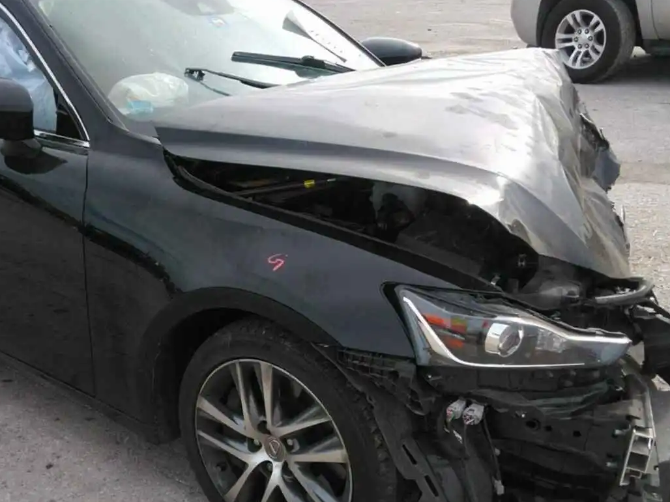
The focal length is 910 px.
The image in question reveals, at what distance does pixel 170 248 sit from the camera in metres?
2.64

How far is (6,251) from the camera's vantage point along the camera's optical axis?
3.10 meters

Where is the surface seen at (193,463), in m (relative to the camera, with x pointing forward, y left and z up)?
(2.82, 0.45, -0.67)

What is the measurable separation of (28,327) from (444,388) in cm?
160

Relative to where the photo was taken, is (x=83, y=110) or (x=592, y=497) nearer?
(x=592, y=497)

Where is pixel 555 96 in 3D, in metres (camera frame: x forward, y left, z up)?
(3.49, -0.80, 0.57)

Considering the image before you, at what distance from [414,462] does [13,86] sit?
1.70 m

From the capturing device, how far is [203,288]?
255 cm

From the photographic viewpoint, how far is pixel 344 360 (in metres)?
2.34

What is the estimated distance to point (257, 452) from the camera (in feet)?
8.69

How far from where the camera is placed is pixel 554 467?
2403 mm

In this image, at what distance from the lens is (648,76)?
9.70 metres

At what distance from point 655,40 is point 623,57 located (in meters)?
0.31

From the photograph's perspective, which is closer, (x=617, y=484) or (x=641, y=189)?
(x=617, y=484)

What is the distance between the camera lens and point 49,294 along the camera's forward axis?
301cm

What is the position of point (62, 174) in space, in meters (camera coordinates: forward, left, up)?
(2.90, 0.88, 0.25)

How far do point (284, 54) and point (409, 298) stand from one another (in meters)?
1.72

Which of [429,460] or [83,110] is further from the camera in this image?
[83,110]

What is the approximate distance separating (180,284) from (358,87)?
38.2 inches

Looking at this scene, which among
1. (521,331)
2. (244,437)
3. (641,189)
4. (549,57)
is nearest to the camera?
(521,331)

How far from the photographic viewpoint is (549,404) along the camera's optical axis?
7.57 feet

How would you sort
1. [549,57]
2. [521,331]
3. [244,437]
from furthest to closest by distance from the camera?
[549,57], [244,437], [521,331]

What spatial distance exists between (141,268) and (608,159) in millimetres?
2118
